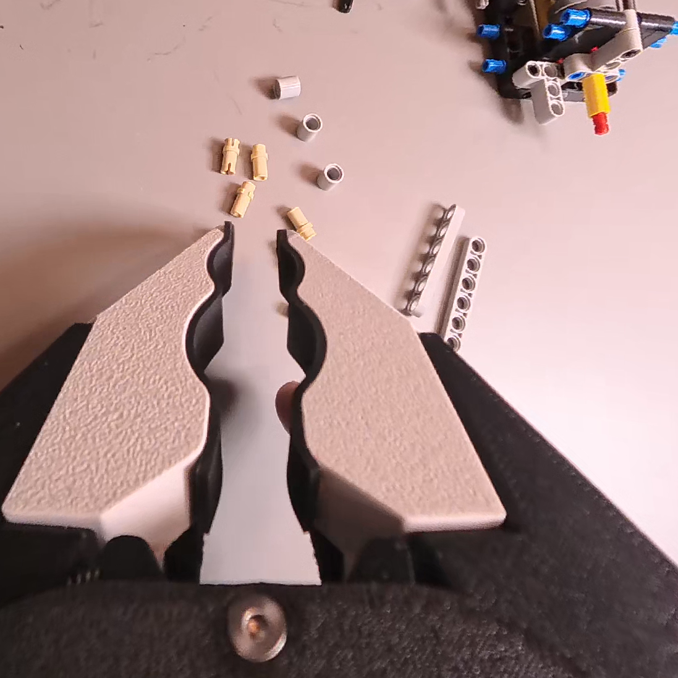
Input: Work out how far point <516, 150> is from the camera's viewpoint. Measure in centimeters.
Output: 21.5 cm
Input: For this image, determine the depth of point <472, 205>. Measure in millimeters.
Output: 204 mm
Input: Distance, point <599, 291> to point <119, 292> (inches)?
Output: 7.5 in
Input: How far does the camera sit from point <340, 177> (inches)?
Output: 6.9 in
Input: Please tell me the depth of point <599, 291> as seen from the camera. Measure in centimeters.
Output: 22.4 cm
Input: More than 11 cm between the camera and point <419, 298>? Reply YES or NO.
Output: YES
